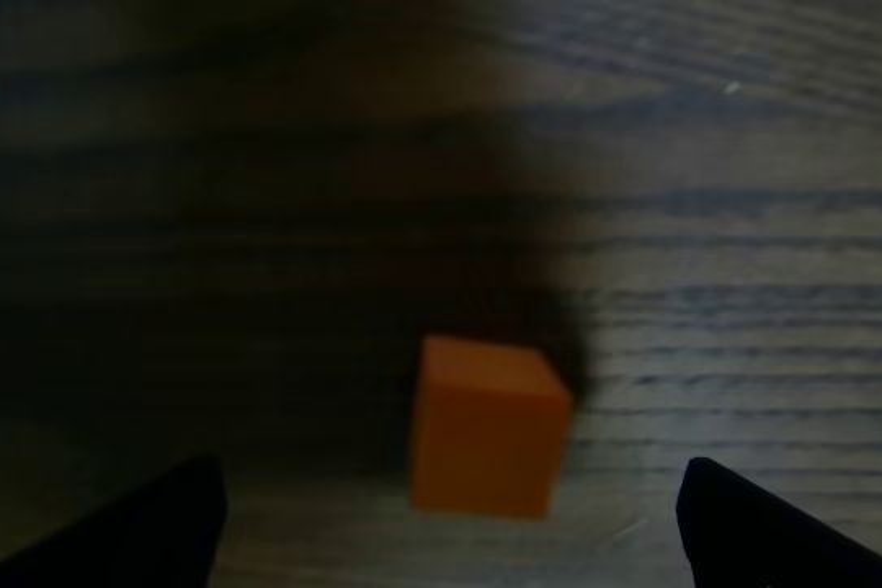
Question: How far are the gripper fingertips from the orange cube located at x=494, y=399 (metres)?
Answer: 0.020 metres

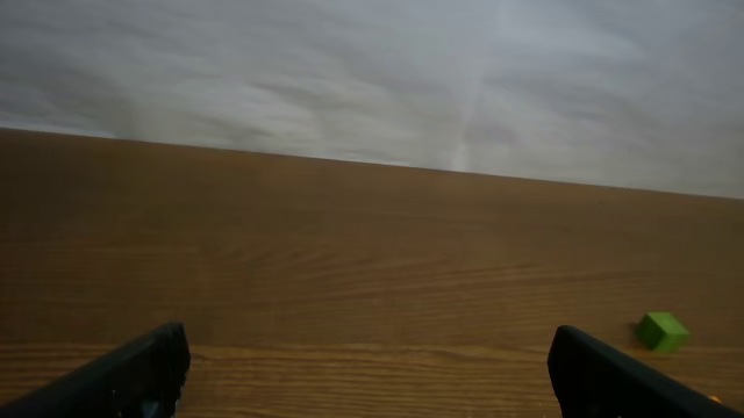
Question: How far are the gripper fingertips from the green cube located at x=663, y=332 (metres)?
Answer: 0.389 metres

